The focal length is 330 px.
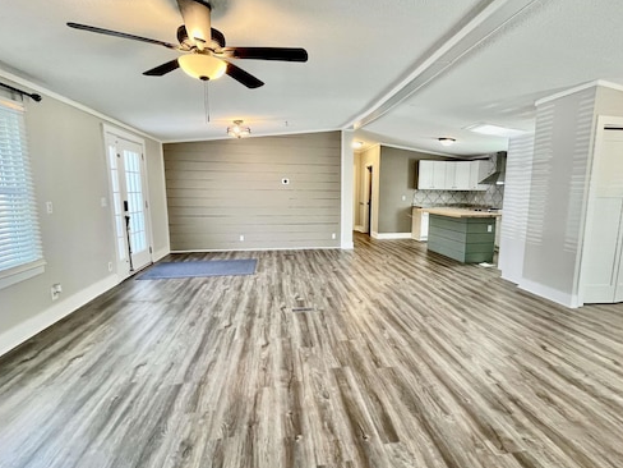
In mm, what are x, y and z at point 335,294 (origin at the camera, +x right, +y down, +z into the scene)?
(345, 817, 4441)

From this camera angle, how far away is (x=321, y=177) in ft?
25.3

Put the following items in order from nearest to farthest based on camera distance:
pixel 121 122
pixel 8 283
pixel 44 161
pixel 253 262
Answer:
1. pixel 8 283
2. pixel 44 161
3. pixel 121 122
4. pixel 253 262

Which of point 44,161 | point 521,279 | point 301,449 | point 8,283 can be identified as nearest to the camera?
point 301,449

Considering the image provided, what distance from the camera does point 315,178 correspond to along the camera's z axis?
7.69 m

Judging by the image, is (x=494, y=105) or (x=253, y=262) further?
(x=253, y=262)

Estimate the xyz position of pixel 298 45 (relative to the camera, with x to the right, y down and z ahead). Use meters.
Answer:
(-0.09, -1.55, 2.81)

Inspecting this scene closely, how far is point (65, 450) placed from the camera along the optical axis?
1904mm

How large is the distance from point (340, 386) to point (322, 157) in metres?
6.01

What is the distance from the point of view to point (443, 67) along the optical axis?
10.5 ft

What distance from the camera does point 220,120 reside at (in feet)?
18.7

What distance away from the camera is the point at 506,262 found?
4930mm

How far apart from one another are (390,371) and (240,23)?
278 cm

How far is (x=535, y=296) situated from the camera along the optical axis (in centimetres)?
407

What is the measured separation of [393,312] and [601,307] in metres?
2.52

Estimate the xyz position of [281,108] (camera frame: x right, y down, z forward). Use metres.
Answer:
(-0.41, -1.87, 5.09)

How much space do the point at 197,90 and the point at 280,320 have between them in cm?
273

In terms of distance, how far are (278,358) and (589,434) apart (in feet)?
7.06

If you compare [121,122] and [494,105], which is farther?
[121,122]

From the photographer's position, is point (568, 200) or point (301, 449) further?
point (568, 200)

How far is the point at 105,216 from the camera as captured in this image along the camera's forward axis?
490 cm

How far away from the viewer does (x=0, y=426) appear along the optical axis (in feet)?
7.03

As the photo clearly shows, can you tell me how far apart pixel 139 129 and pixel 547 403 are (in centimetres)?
676
